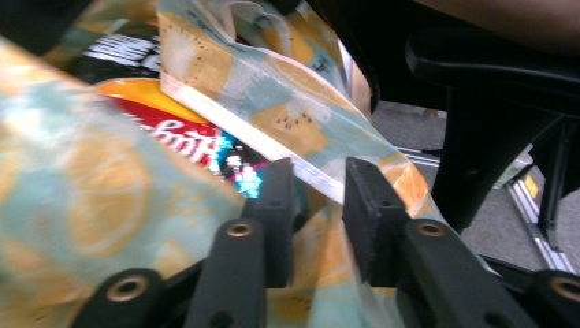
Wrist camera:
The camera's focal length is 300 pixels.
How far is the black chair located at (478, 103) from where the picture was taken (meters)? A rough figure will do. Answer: 0.28 m
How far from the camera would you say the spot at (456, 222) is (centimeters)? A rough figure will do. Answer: 40 cm
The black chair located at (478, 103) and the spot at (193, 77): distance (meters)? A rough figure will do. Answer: 0.27 m
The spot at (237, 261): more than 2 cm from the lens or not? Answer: yes
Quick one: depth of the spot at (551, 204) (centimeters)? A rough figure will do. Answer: 121 cm
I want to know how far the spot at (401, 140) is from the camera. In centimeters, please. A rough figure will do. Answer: 147 cm
